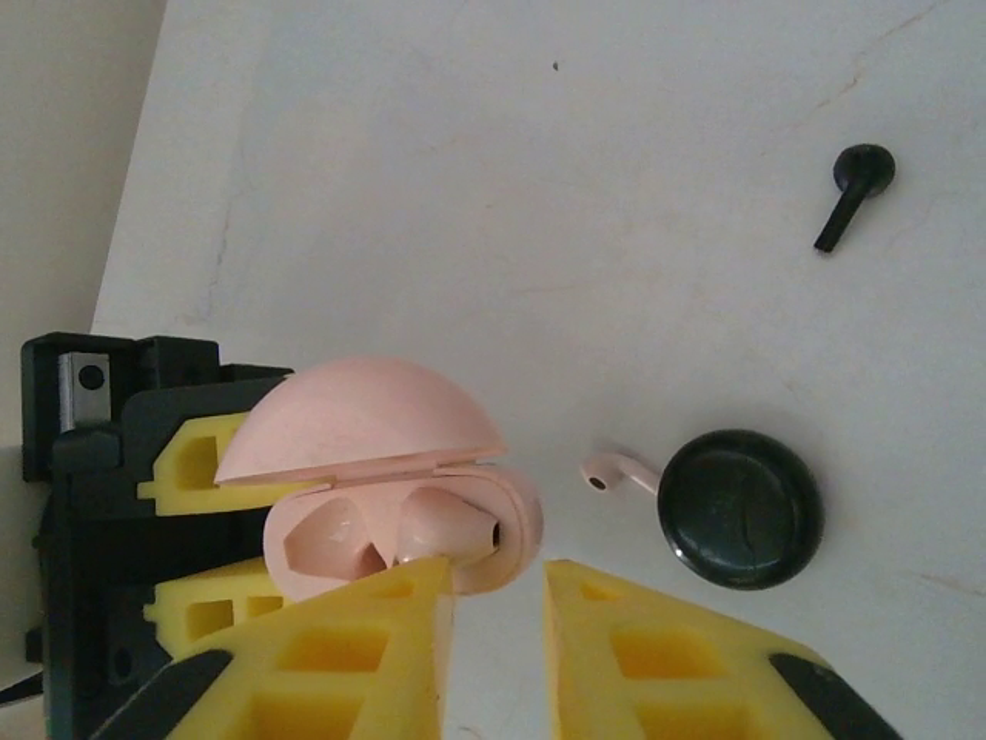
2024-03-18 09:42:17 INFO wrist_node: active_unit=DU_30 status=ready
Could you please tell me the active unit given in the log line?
DU_30
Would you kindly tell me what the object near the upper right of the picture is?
It is a black earbud with a stem.
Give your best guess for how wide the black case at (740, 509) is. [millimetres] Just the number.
48
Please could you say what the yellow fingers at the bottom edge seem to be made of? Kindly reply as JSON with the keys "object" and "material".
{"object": "yellow fingers", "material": "plastic"}
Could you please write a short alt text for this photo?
Yellow gripper fingers reach over a pale surface with pink and black earbuds and their cases.
